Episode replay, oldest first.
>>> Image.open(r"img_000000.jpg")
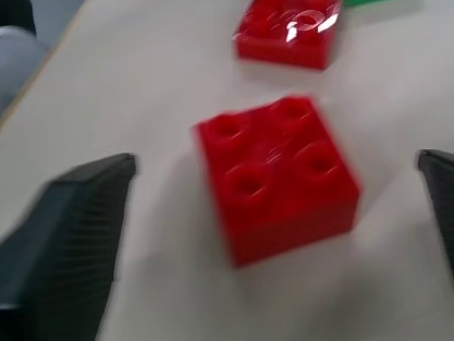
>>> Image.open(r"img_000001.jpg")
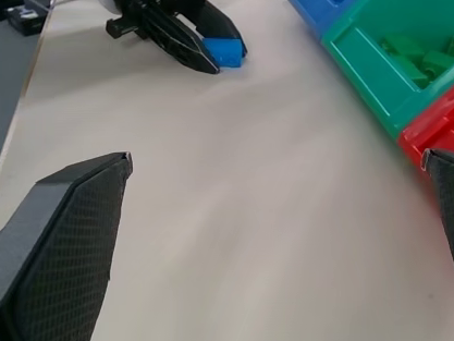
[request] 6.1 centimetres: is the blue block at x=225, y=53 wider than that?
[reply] No
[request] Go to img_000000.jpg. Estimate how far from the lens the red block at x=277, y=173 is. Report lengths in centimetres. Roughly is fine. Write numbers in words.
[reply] Ten centimetres
